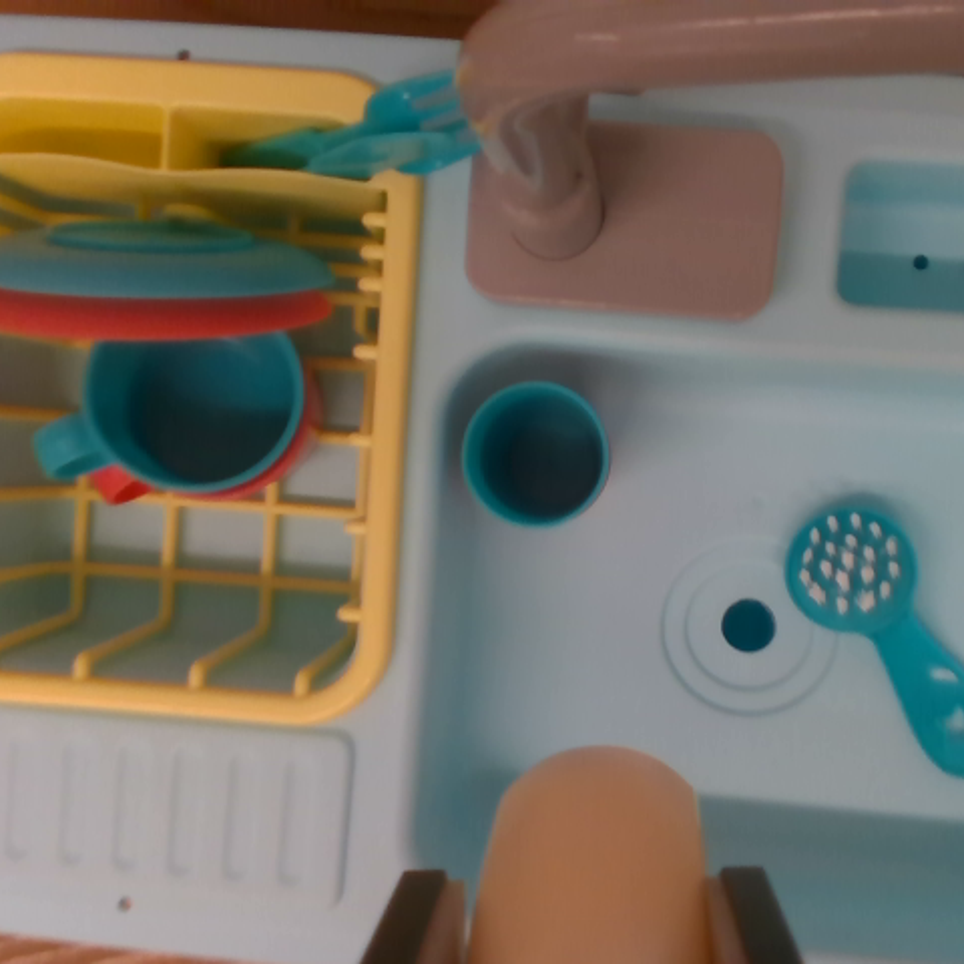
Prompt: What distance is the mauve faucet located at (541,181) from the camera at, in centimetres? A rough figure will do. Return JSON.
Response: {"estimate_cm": 26}

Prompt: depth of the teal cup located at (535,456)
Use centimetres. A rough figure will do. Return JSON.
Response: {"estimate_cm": 40}

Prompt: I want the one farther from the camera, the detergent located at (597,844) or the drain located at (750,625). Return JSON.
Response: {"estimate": "drain"}

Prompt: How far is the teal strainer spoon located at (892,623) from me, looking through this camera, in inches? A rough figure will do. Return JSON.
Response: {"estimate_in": 15}

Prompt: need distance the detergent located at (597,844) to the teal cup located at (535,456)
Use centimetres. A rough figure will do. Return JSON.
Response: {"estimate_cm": 26}

